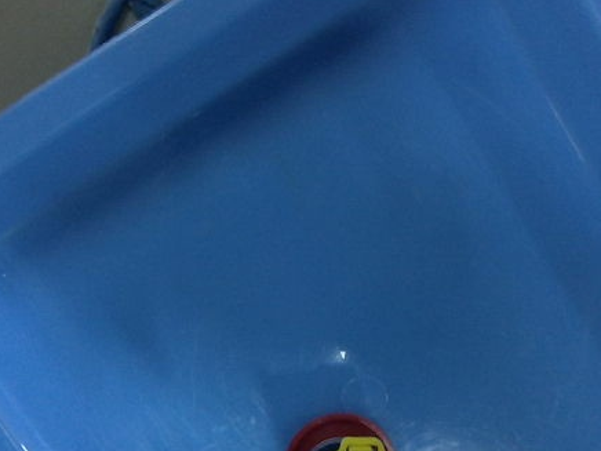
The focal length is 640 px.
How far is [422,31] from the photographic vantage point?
0.653 ft

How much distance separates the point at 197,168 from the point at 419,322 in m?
0.09

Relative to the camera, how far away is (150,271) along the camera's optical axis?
0.667ft

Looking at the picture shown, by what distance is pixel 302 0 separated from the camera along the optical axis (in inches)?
7.37

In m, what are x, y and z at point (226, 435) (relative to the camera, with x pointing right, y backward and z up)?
(-0.024, -0.206, -0.069)

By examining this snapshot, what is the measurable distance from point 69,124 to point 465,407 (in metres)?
0.15

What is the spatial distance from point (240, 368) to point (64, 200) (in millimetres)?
76

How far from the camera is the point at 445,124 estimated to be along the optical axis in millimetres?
202

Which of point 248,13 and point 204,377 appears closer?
point 248,13

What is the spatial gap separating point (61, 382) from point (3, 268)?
4.0 centimetres

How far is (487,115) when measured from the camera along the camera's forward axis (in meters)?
0.20

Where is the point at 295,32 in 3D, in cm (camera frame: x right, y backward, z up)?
(-0.1, -19.4, 5.7)

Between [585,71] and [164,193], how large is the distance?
133mm

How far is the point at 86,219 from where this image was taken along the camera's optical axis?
0.660 ft

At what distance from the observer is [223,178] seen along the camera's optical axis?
0.663 ft

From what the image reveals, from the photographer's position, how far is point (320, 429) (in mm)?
206

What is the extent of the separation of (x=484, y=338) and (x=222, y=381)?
8.6 centimetres

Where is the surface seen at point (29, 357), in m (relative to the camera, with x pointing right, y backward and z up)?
(-0.086, -0.203, -0.042)

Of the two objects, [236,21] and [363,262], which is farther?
[363,262]

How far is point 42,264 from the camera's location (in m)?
0.20
